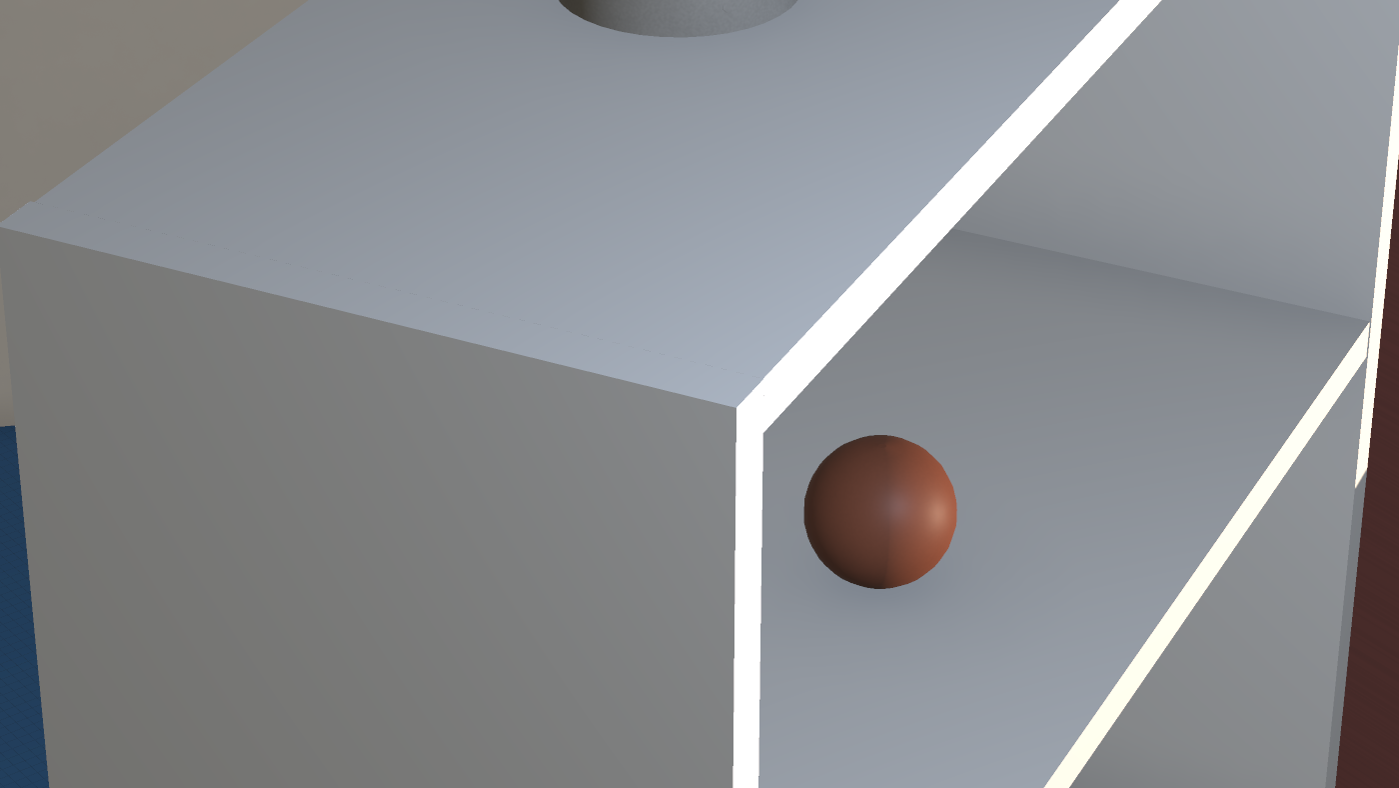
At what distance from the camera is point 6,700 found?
3338 mm

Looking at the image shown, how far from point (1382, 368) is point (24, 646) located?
6.588 ft

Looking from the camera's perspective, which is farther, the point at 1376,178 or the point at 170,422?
the point at 1376,178

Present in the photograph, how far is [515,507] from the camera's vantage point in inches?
32.80

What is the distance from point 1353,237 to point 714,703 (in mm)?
484

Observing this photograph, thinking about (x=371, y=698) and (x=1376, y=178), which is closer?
(x=371, y=698)

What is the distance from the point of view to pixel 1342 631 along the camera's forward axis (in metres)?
1.331

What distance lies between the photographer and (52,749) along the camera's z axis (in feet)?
3.045

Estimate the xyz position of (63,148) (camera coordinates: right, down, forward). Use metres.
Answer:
(-0.564, -0.217, 3.594)

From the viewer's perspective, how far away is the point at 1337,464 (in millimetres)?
1300

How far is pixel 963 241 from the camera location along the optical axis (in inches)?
51.80

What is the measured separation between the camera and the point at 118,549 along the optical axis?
2.918 feet

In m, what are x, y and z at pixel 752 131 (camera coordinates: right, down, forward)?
(0.012, -0.058, 0.902)

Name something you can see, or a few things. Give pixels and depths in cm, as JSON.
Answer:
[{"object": "ball", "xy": [880, 512], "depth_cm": 110.9}]

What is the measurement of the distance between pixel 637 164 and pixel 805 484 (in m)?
0.309

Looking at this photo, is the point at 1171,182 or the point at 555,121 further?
the point at 1171,182

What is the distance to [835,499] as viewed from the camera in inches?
43.86

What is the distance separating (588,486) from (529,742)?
69 millimetres
